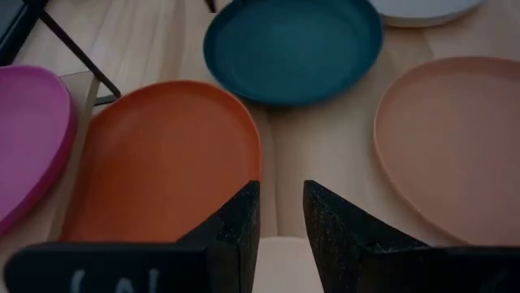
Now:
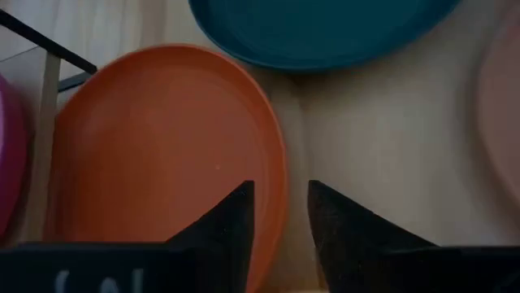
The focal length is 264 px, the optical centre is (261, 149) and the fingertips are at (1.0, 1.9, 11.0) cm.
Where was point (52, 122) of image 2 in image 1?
[87, 127]
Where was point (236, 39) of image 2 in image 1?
[233, 80]
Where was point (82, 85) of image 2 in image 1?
[112, 103]
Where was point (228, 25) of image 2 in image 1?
[228, 71]
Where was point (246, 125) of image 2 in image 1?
[235, 137]
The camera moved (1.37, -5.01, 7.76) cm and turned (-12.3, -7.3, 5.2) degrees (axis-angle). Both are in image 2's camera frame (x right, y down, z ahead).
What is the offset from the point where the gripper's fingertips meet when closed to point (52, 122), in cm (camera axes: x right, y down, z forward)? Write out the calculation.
In image 1: (87, 127)
Lens distortion: small
Corrected for the turn = (87, 127) rotated by (12.3, 7.3, -5.2) degrees = (123, 86)
Parallax in x = 123 - 52 = 71 px
Pixels from centre = 123 - 261 = -138 px
Depth = (focal length × move right - pixels from centre × move ahead) / parallax = (264 × 1.37 - (-138) × 7.76) / 71 = (361.68 - (-1070.88)) / 71 = 1432.56 / 71 = 20.2 cm
Right of the camera ≈ -16.3 cm
Down from the camera ≈ -2.1 cm
Offset = (right, down, depth) - fingertips = (-16.3, -2.1, 20.2) - (1.0, 1.9, 11.0) = (-17.3, -4.0, 9.2) cm
Between the fingers? no
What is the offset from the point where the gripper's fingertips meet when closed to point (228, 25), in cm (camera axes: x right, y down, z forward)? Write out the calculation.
In image 1: (228, 71)
Lens distortion: small
Corrected for the turn = (228, 71) rotated by (12.3, 7.3, -5.2) degrees = (250, 7)
Parallax in x = 250 - 228 = 22 px
Pixels from centre = 250 - 261 = -11 px
Depth = (focal length × move right - pixels from centre × move ahead) / parallax = (264 × 1.37 - (-11) × 7.76) / 22 = (361.68 - (-85.36)) / 22 = 447.04 / 22 = 20.3 cm
Right of the camera = (x - centre x) × depth / focal length = (228 - 261) × 20.3 / 264 = -2.5 cm
Down from the camera = (y - centre y) × depth / focal length = (25 - 149) × 20.3 / 264 = -9.5 cm
Offset = (right, down, depth) - fingertips = (-2.5, -9.5, 20.3) - (1.0, 1.9, 11.0) = (-3.5, -11.4, 9.3) cm
Between the fingers? no
